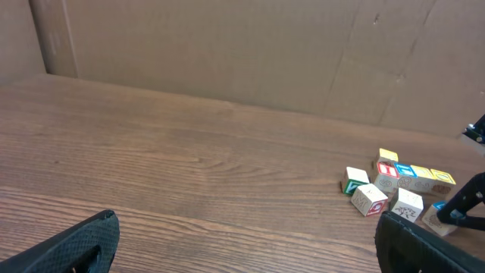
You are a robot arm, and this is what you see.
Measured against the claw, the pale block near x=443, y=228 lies right.
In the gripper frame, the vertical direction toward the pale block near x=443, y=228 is down.
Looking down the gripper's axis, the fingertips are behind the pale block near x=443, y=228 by 0.169 m.
